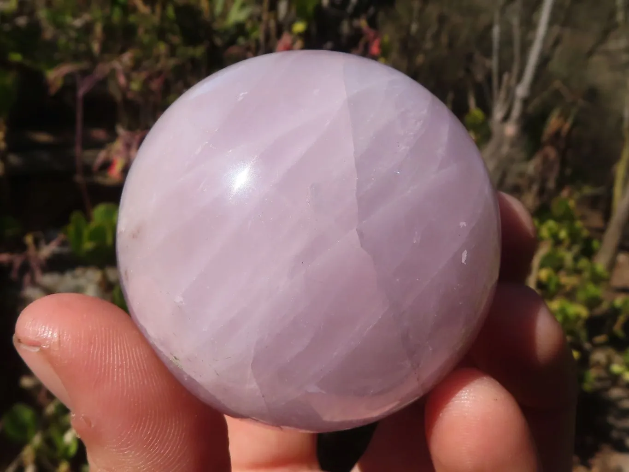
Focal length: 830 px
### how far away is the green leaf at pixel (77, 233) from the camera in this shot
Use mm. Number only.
420

